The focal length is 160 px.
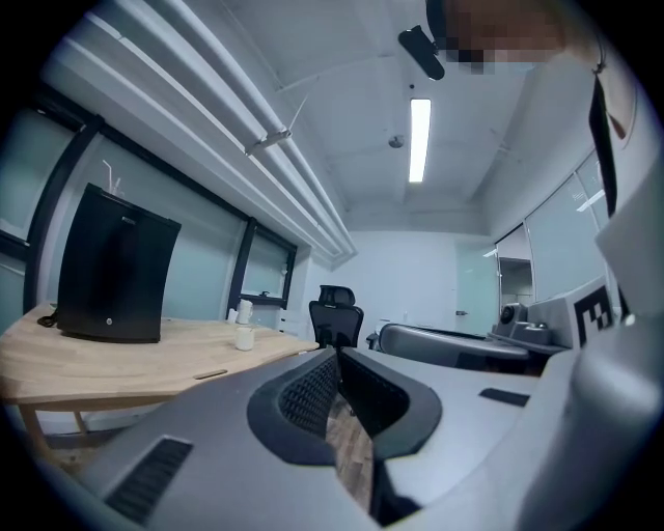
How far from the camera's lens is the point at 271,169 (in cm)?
112.3

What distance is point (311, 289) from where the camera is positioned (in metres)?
2.415

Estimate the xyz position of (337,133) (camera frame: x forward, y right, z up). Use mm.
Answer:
(1881, 45, 1957)

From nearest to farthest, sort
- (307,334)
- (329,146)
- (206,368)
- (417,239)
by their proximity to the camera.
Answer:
(206,368), (307,334), (329,146), (417,239)

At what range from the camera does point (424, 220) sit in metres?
2.827

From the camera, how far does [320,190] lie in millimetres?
1386

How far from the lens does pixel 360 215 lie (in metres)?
3.333

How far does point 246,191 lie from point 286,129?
2.173 ft

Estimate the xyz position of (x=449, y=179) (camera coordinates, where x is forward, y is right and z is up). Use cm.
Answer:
(239.3, 222.9, 168.0)

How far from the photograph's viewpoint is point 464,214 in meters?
2.562

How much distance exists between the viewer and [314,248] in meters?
2.462

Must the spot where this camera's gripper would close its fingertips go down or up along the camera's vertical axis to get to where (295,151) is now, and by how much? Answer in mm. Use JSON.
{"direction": "up", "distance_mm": 886}

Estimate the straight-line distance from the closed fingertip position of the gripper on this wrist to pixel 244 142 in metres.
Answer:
1.345

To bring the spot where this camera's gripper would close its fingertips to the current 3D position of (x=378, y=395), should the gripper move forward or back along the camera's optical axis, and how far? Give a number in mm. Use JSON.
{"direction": "back", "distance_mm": 46}

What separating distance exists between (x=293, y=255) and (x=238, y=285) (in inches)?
40.99

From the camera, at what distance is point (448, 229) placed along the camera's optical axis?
2610mm

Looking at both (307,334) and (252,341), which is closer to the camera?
(252,341)

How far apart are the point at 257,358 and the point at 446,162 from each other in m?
3.458

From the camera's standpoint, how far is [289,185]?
1318mm

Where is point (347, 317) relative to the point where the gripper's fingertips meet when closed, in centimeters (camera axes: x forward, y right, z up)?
(111.4, 9.3, -36.4)

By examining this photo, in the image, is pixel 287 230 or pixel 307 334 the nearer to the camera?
pixel 307 334

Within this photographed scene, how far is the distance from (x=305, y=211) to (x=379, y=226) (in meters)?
1.792

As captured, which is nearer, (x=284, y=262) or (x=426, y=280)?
(x=284, y=262)

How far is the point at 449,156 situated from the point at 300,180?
2.486 m

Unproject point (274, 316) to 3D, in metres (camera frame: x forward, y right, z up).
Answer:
(2.086, -0.857, -0.720)

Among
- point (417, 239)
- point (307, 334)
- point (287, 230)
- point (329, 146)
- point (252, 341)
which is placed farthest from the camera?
point (417, 239)

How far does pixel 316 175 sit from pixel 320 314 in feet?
6.694
